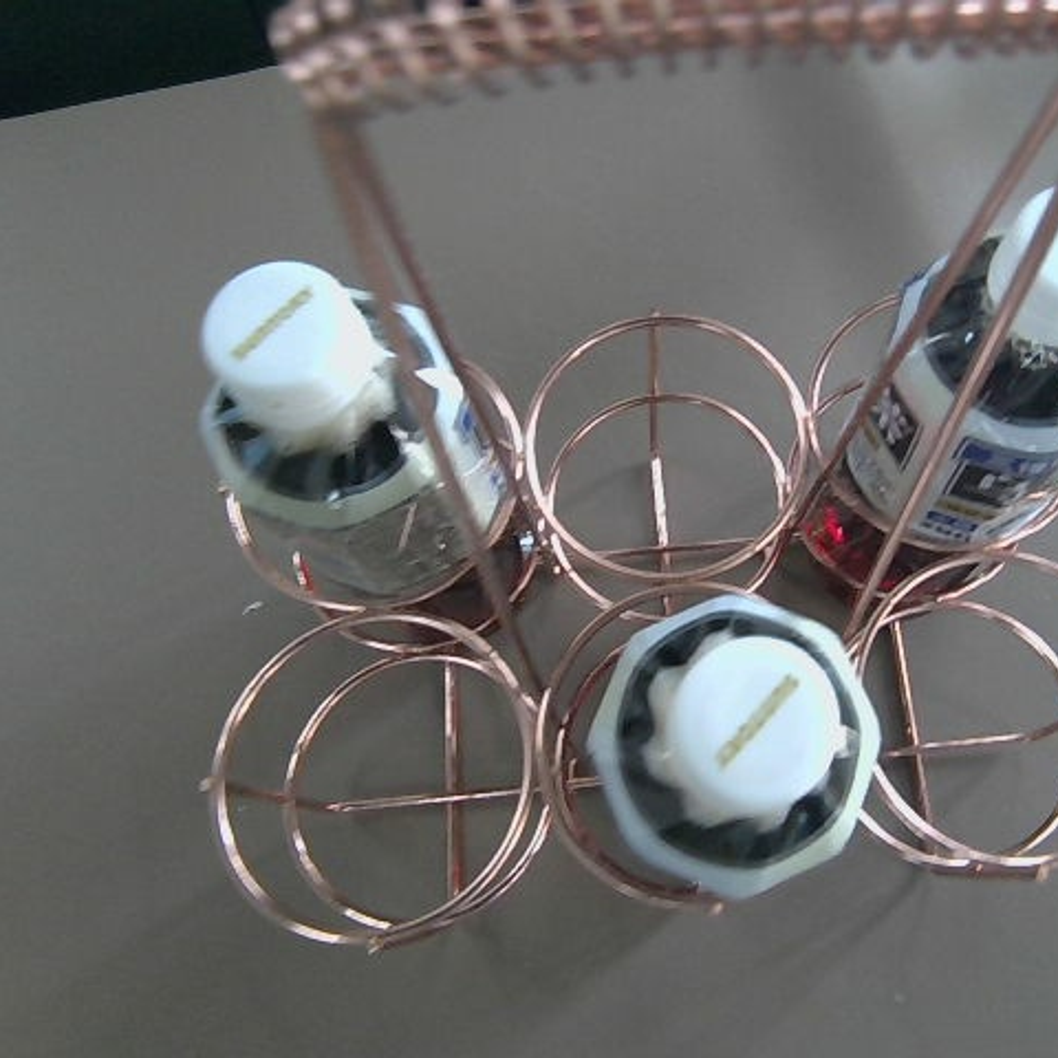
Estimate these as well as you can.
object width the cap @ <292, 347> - 4 centimeters
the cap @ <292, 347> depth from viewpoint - 24 centimeters
